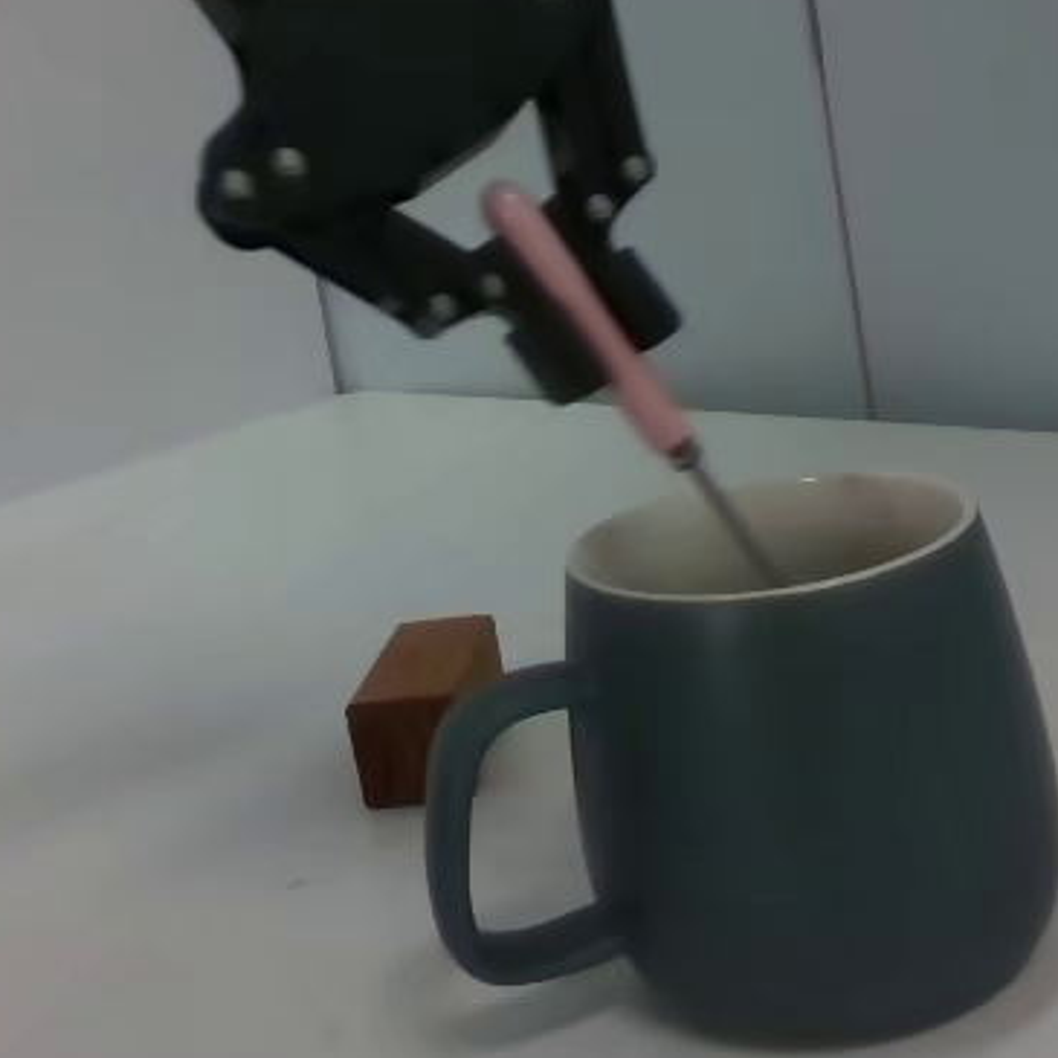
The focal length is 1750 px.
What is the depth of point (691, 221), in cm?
84.6
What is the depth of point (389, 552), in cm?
72.8
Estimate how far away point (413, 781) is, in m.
0.476
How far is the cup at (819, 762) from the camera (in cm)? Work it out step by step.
Physical size ~ 12.0 cm
Edges: (428, 811), (1044, 734)
Apparent size = sqrt((1044 - 428)**2 + (811 - 734)**2) = 621 px
Depth = focal length * physical size / apparent size = 1750 * 12.0 / 621 = 33.8 cm
